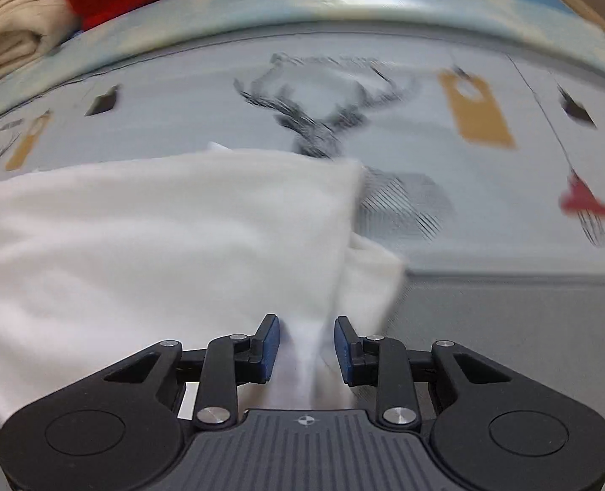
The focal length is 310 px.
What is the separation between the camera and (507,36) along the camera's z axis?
1.073ft

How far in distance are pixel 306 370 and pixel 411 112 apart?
9.15 inches

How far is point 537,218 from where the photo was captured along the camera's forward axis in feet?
0.644

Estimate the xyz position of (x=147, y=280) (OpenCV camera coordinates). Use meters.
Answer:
(-0.105, 0.023, 0.195)

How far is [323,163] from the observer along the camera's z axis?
21.5 centimetres

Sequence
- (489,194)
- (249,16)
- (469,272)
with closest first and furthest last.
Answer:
(469,272), (489,194), (249,16)

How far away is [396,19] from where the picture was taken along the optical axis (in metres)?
0.347

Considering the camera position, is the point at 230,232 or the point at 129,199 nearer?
the point at 230,232

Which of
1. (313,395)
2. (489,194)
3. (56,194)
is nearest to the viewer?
(313,395)

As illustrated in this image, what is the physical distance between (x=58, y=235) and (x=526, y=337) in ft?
1.244

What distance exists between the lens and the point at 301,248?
18.5 cm

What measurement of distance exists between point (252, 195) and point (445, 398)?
6.85 inches

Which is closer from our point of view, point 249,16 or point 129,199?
point 129,199

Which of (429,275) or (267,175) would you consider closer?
(429,275)

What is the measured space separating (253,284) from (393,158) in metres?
0.144

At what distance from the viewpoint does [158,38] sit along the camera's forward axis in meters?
0.385

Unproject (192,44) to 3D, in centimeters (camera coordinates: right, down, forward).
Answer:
(-16.1, -29.3, 37.2)

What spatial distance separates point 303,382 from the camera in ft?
0.460

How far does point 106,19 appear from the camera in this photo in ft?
1.728

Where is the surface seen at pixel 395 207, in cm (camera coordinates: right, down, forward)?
(6.5, -2.7, 21.2)

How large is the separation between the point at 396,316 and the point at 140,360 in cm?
14.2

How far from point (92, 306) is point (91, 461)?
19.6 centimetres

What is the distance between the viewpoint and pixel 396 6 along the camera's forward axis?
0.348 metres
